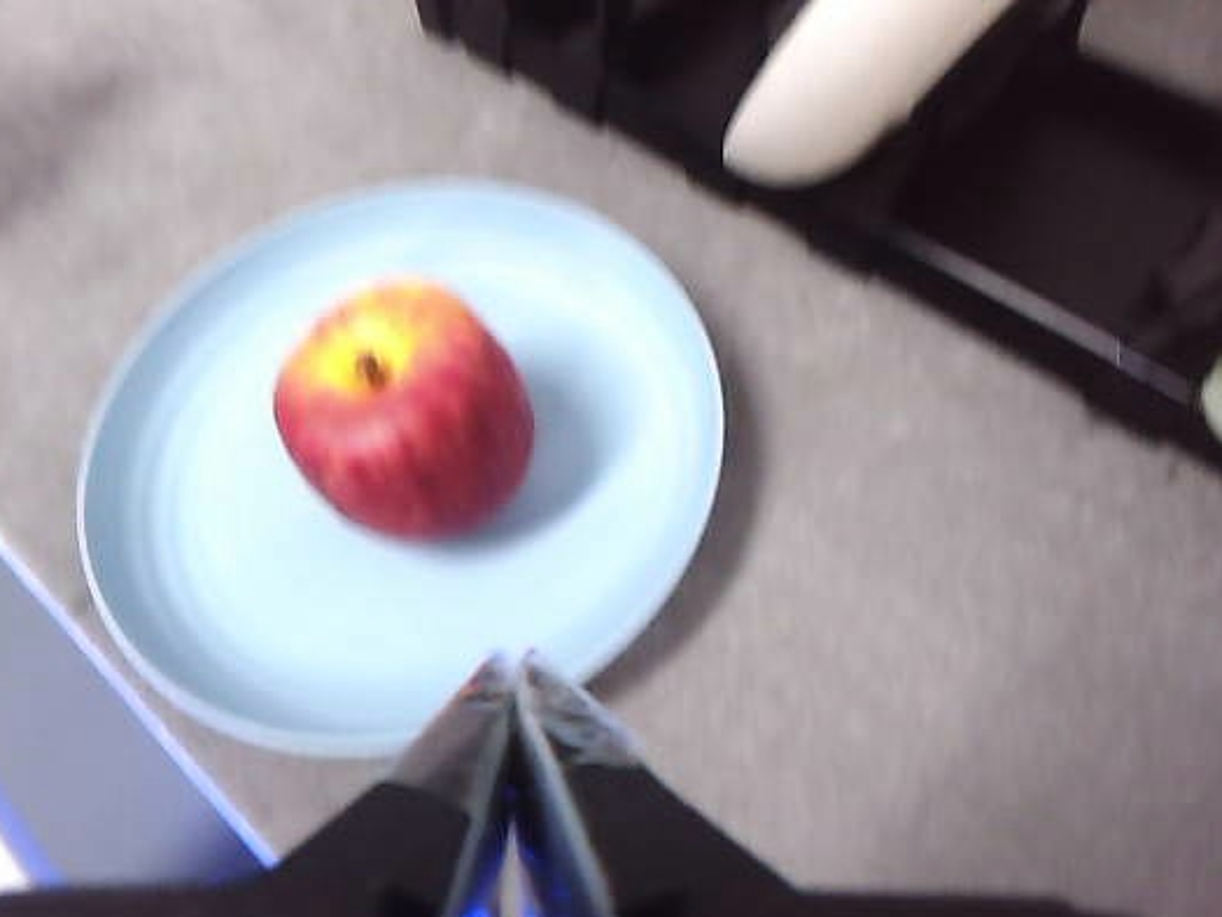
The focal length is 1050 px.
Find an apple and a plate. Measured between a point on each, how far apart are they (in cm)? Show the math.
Apple: at (406, 411), depth ≈ 27.2 cm
Plate: at (614, 463), depth ≈ 32.7 cm
Difference in the image plane ≈ 6.0 cm
Depth difference = 32.7 - 27.2 = 5.5 cm
Total distance = sqrt(difference in the image plane^2 + depth difference^2) = sqrt(6.0^2 + 5.5^2) = 8.1 cm
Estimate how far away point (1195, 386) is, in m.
0.28
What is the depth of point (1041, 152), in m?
0.36
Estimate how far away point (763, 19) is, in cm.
41.1
